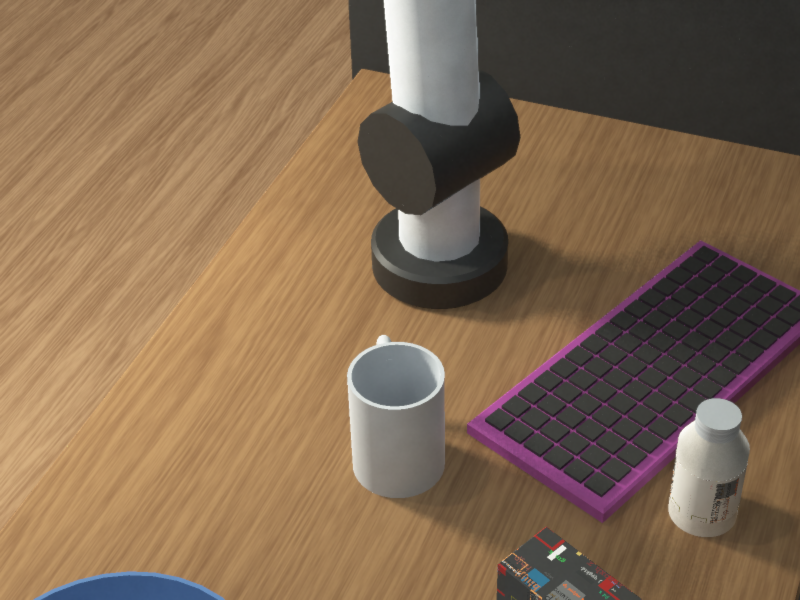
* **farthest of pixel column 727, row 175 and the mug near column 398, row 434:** pixel column 727, row 175
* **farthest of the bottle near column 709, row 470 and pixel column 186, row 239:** pixel column 186, row 239
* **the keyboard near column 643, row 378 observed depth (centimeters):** 112.3
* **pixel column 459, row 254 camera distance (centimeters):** 120.8
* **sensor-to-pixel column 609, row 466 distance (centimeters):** 105.5
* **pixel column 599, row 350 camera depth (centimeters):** 114.9
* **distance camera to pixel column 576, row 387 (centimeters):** 111.7
